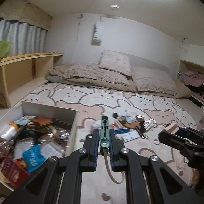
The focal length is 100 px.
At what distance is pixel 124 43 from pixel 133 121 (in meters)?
1.153

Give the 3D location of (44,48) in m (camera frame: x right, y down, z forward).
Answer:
(-0.851, -0.826, 1.094)

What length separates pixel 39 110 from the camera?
32.6 cm

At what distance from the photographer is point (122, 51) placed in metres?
1.216

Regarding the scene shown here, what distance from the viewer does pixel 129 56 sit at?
125.0 cm

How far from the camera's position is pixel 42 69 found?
0.919m

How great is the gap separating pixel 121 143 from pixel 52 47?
1.521 meters

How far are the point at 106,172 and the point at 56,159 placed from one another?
0.253 metres

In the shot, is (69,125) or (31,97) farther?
(31,97)

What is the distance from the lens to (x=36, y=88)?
2.137ft

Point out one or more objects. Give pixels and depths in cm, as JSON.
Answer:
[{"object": "container", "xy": [73, 126], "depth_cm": 26.2}]

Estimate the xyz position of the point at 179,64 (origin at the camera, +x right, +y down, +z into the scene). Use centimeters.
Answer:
(144.3, -73.3, 127.6)

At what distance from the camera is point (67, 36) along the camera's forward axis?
1.064 meters

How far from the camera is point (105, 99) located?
29.34 inches

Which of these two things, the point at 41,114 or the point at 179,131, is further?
the point at 41,114

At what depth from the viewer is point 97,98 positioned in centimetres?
74.0

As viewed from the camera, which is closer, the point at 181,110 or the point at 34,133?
the point at 34,133

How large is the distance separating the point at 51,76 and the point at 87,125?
0.726 m
